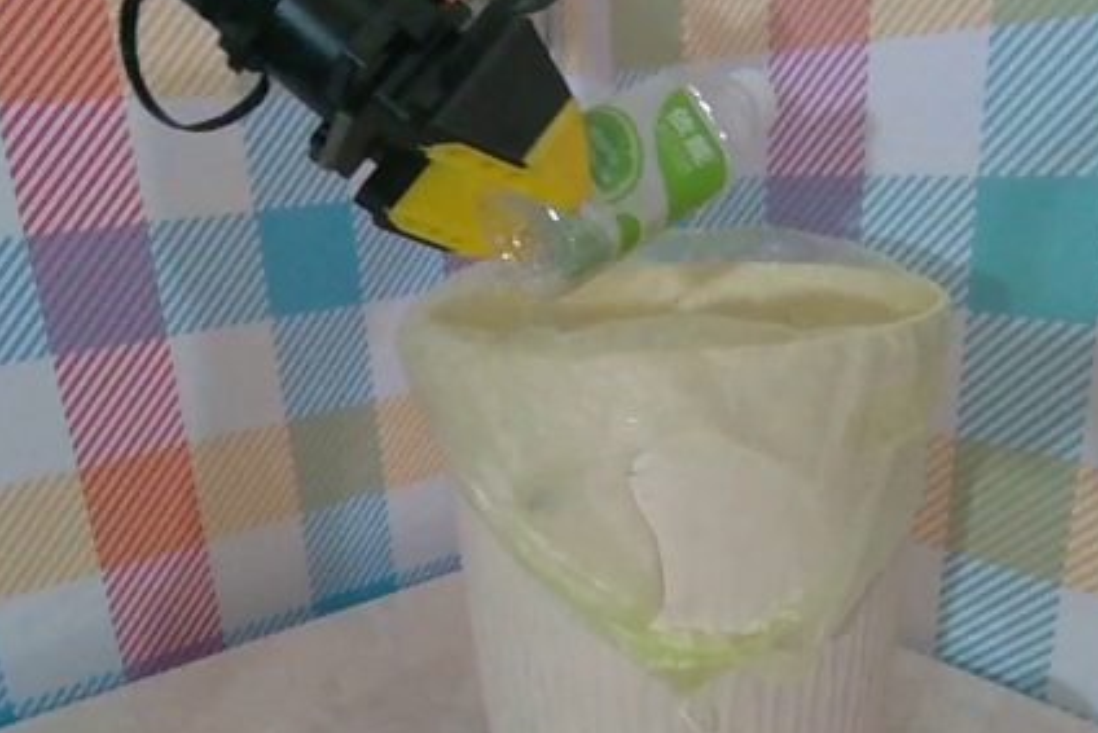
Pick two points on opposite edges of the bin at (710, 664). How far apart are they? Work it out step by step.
Real size: about 21.6 cm
Edges: (471, 624), (909, 530)
Apparent size = sqrt((909 - 471)^2 + (624 - 530)^2) = 448 px
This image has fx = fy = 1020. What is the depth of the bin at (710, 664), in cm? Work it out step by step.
Depth = focal length * real size / apparent size = 1020 * 21.6 / 448 = 49.2 cm
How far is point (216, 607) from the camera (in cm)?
88.3
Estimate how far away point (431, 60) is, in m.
0.362
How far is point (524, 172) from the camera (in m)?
0.372
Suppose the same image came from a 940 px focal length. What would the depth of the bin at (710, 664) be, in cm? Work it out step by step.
Depth = focal length * real size / apparent size = 940 * 21.6 / 448 = 45.3 cm
